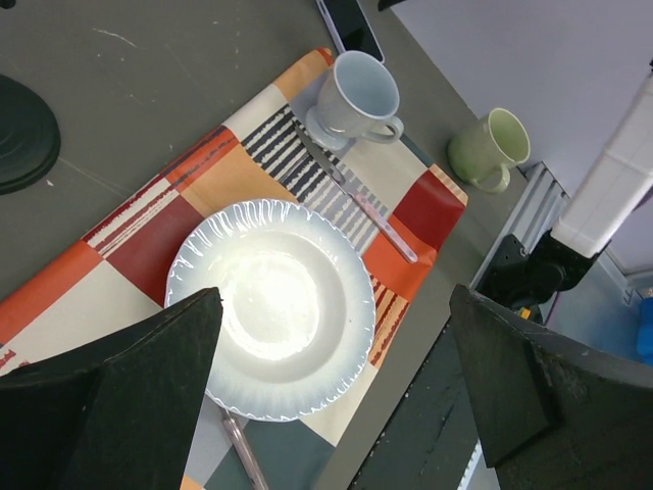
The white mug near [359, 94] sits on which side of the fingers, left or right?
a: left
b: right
b

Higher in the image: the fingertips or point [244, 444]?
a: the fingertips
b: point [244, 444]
a

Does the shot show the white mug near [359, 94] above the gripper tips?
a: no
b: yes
b

